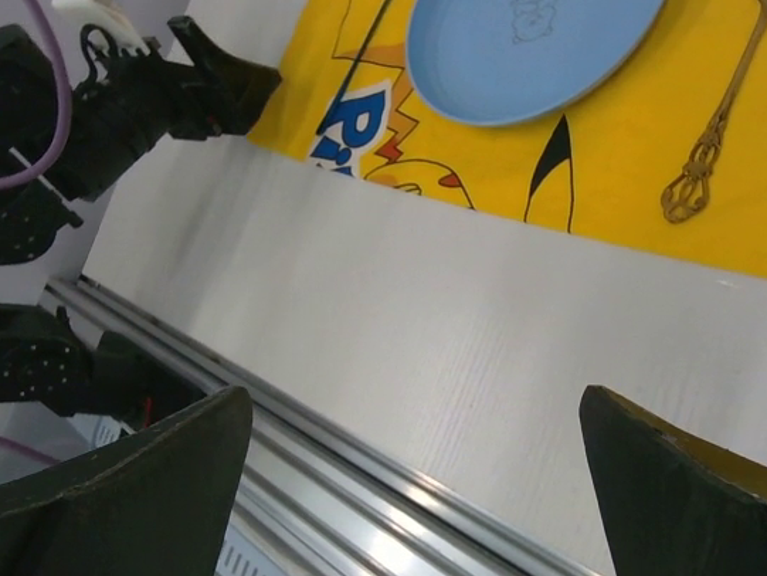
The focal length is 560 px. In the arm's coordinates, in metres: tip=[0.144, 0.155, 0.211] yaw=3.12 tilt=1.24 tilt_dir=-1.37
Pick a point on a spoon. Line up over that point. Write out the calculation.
Spoon: at (685, 197)
Going straight down, the gripper lands at: (609, 446)
Gap right in the image: about 0.058 m
Gap up in the image: about 0.139 m
Image right, in the arm's axes = (cos(yaw), sin(yaw)) = (cos(3.12), sin(3.12)) = (-1.000, 0.022)
Image up, in the arm's axes = (-sin(yaw), cos(yaw)) = (-0.022, -1.000)
Move = gap right * image right + gap up * image up = 0.058 * (-1.000, 0.022) + 0.139 * (-0.022, -1.000) = (-0.061, -0.138) m
Target = tip + move = (0.144, 0.155) + (-0.061, -0.138) = (0.083, 0.017) m
Length of the move = sqrt((-0.061)^2 + (-0.138)^2) = 0.151 m
Already lined up (within 0.02 m)? 0.151 >= 0.02, so no
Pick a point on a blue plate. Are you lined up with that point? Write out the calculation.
Blue plate: at (505, 48)
Going straight down, the gripper lands at: (609, 446)
Gap right in the image: about -0.045 m
Gap up in the image: about 0.290 m
Image right, in the arm's axes = (cos(yaw), sin(yaw)) = (cos(3.12), sin(3.12)) = (-1.000, 0.022)
Image up, in the arm's axes = (-sin(yaw), cos(yaw)) = (-0.022, -1.000)
Move = gap right * image right + gap up * image up = -0.045 * (-1.000, 0.022) + 0.290 * (-0.022, -1.000) = (0.039, -0.291) m
Target = tip + move = (0.144, 0.155) + (0.039, -0.291) = (0.183, -0.136) m
Length of the move = sqrt(0.039^2 + (-0.291)^2) = 0.294 m
Lined up (within 0.02 m)? 0.294 >= 0.02, so no
